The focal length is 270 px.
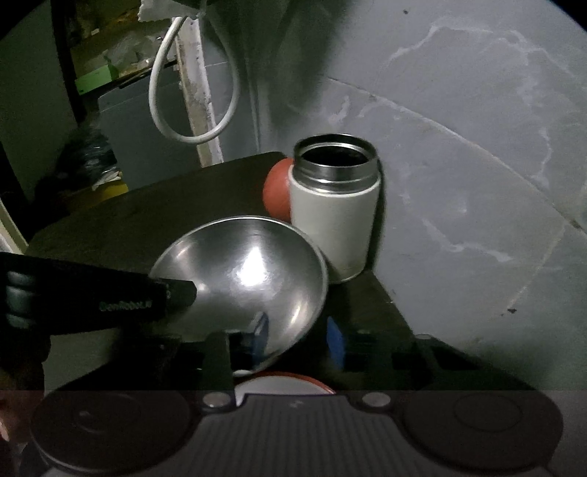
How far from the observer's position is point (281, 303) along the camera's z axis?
185mm

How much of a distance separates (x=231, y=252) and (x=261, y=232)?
0.030m

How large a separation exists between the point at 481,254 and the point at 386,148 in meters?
0.097

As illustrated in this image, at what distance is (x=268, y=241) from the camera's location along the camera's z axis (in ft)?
0.706

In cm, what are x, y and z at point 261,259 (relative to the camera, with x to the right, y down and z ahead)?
(-2.9, 0.6, 21.5)

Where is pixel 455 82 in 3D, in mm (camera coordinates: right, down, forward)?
(75, -82, 96)

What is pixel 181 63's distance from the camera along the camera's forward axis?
46.5 cm

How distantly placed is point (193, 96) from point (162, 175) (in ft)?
1.687

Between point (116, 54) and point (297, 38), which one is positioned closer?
point (297, 38)

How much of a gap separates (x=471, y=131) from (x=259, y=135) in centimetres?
54.3

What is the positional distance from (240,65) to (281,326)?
0.496m

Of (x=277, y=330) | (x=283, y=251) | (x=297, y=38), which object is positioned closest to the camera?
(x=277, y=330)

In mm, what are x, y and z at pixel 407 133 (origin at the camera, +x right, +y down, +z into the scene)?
(67, -72, 146)

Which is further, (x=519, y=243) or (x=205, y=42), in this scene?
(x=205, y=42)

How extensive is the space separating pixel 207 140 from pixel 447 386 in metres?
0.567

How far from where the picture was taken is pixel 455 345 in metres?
0.153

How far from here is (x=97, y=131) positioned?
1176 millimetres

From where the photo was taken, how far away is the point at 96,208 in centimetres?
34.1

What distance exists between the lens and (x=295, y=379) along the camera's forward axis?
0.141 metres

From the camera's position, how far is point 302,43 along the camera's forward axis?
0.227m

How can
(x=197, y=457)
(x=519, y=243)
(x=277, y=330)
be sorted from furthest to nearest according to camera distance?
(x=277, y=330) > (x=519, y=243) > (x=197, y=457)

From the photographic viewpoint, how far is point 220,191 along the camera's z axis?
34.1cm

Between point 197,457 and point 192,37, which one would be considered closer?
point 197,457
